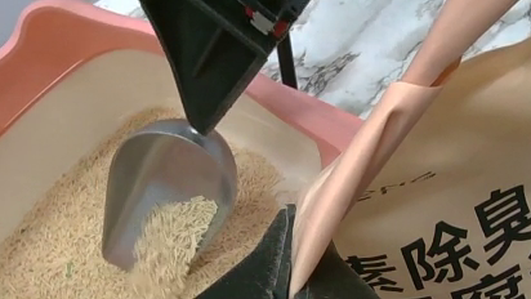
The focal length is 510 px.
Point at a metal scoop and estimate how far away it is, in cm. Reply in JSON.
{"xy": [166, 161], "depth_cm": 31.0}
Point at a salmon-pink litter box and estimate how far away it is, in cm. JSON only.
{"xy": [80, 67], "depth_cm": 43.9}
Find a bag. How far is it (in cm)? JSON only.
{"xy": [495, 192], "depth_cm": 15.7}
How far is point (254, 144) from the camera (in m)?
0.467
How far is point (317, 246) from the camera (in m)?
0.096
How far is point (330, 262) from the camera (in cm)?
10.3
